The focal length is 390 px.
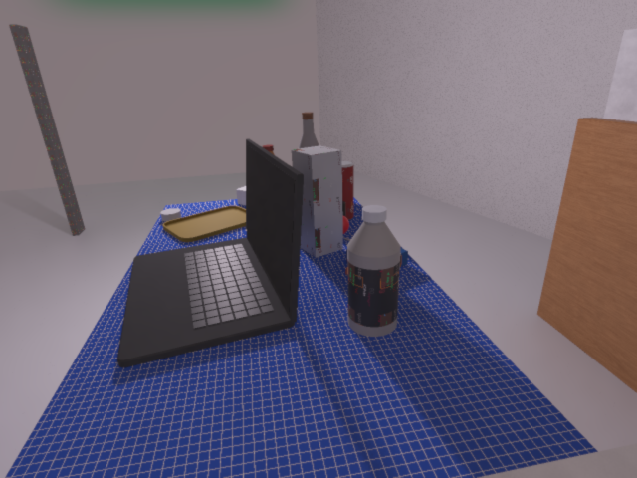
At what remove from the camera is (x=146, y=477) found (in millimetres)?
343

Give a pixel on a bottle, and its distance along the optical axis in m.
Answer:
(373, 275), 0.480 m

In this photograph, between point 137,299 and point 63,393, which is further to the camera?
point 137,299

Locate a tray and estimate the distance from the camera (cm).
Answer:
(206,223), 93.7 cm

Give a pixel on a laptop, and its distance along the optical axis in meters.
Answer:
(221,276), 0.663 meters

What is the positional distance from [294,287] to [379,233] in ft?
0.442

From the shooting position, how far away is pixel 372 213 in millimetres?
470

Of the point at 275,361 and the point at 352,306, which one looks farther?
the point at 352,306

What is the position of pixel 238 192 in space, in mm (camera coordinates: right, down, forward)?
(-219, -126, 1065)

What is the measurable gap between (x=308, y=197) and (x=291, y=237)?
0.222 meters

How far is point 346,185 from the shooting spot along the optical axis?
88.7 centimetres

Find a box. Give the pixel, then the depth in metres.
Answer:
(320, 199), 0.710 metres

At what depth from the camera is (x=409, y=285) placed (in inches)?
25.04

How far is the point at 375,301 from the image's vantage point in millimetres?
494

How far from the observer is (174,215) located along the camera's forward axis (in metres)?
0.968

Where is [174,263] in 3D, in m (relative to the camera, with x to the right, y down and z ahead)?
(-0.264, 0.045, 0.718)

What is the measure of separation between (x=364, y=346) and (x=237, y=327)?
172 mm

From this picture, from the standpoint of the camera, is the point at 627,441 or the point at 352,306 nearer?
the point at 352,306

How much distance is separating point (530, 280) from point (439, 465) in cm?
231.3

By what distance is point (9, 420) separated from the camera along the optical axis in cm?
149.7

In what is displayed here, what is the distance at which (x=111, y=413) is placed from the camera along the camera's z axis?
0.411m
